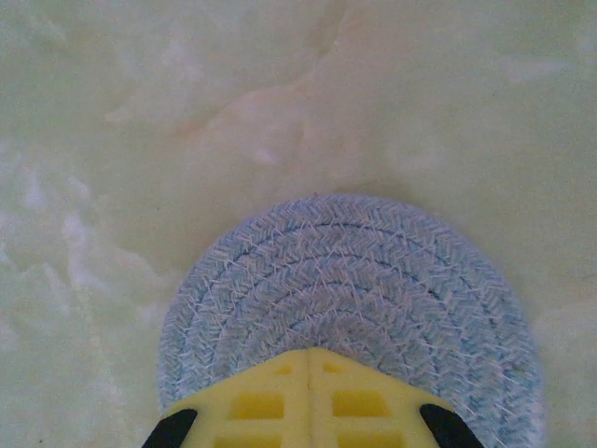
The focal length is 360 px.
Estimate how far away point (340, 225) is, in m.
0.097
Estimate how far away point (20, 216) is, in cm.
11.8
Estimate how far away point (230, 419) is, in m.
0.064
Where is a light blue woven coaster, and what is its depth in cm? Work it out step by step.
Position in the image: (364, 277)
Opposite edges: (177, 293), (529, 333)
Size in the image = sqrt((529 - 177)^2 + (333 - 293)^2) = 354 px
Actual size ≈ 9.5 cm
Depth = focal length * actual size / size in the image = 360 * 9.5 / 354 = 9.7 cm
